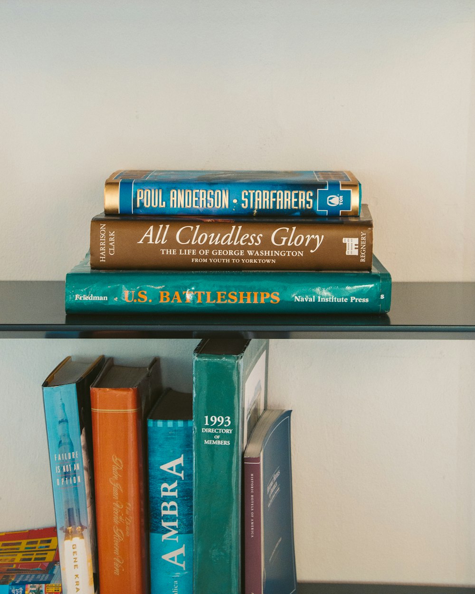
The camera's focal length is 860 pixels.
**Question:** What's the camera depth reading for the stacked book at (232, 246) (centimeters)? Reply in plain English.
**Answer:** Estimated at 74.0 cm.

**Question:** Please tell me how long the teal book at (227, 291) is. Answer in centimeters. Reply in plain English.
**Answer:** 27.8 cm.

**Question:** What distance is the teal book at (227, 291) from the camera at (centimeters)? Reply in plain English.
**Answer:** Close to 73.4 cm.

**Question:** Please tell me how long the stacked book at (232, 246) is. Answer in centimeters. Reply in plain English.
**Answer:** Probably 24.1 cm.

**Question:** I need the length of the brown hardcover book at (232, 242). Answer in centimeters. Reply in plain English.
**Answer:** I'd say 24.1 cm.

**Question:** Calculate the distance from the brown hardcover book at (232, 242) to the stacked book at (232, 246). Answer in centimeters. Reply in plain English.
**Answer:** Close to 0.4 cm.

